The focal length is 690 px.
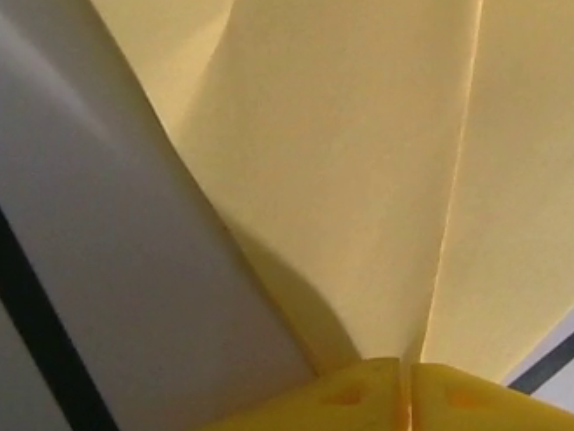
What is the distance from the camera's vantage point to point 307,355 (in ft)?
0.302

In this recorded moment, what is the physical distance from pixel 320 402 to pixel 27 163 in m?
0.041

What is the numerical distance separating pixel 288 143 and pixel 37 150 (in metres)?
0.029

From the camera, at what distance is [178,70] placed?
0.082m

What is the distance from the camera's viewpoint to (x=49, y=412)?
8.1 cm

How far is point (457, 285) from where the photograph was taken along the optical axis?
0.100 metres

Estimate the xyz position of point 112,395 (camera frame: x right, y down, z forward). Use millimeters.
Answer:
(-19, 20, 83)

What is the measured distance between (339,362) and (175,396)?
21 millimetres

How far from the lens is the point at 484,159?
0.327 ft

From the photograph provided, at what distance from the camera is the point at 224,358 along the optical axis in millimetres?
88

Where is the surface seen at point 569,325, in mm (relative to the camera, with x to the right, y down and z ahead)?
(46, 18, 109)

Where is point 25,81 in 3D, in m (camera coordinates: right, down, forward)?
(-0.027, -0.014, 0.077)

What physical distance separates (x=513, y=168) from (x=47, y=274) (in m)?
0.065

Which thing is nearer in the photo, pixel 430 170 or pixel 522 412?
pixel 522 412

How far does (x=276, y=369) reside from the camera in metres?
0.091

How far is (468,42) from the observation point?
9.7 cm

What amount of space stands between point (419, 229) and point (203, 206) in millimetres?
31

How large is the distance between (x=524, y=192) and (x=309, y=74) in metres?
0.040

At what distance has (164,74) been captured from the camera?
0.268ft
